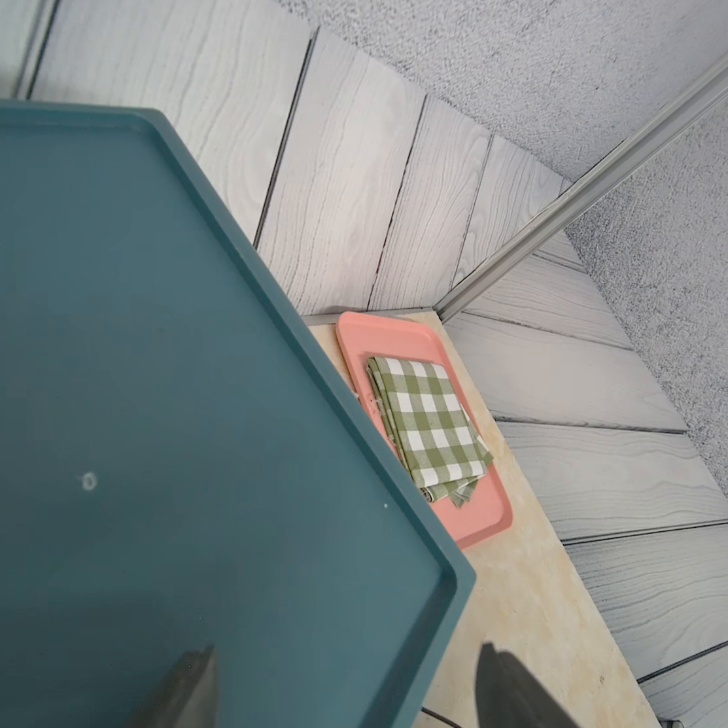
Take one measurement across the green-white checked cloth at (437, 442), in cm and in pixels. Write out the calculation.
Physical size ≈ 19.2 cm
Edges: (392, 357), (468, 499)
Size in the image = √((468 − 392)² + (499 − 357)²) = 161 px
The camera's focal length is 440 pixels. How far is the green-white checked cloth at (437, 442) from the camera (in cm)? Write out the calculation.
Depth = focal length × physical size / size in the image = 440 × 19.2 / 161 = 52.5 cm
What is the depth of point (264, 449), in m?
0.14
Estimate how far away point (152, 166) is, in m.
0.18
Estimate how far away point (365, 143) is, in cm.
36.9
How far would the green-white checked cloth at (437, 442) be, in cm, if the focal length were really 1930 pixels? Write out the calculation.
Depth = focal length × physical size / size in the image = 1930 × 19.2 / 161 = 230.2 cm
